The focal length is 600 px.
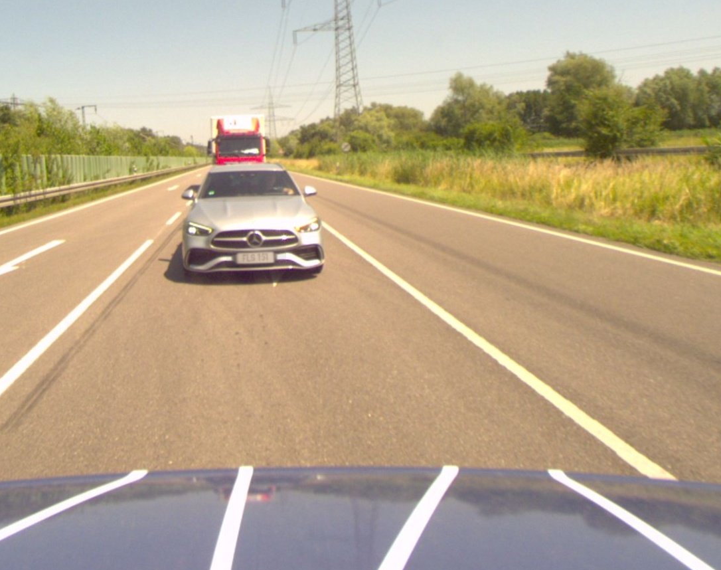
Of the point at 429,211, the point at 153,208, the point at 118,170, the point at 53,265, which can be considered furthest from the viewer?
the point at 118,170

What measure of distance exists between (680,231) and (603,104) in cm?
1826

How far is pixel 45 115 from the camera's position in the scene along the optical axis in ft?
111

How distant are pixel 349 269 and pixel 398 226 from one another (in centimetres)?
529

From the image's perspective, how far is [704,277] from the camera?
28.9ft

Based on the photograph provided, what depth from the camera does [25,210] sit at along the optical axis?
17.7 meters

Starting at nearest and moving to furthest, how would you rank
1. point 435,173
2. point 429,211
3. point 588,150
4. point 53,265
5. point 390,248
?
point 53,265
point 390,248
point 429,211
point 435,173
point 588,150

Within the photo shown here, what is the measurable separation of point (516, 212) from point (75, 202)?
15.9 metres

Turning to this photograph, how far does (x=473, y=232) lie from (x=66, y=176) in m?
17.0

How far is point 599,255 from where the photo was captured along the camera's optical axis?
10.2 metres

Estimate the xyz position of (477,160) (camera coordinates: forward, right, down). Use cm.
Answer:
(2501, 450, -506)

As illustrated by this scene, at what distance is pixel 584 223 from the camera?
12784mm

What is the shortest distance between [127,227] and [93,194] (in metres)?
13.3

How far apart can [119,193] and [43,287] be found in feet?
74.8

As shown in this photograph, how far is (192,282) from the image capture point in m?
7.23

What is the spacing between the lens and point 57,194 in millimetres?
20214

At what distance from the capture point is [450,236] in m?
12.4

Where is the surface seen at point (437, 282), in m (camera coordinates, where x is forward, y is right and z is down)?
(8.15, 0.89, -0.08)

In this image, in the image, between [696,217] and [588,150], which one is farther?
[588,150]

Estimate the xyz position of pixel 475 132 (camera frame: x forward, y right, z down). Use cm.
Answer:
(4230, 756, -1052)

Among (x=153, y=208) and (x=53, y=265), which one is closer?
(x=53, y=265)

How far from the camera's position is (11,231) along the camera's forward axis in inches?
548

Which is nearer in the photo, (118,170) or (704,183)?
(704,183)
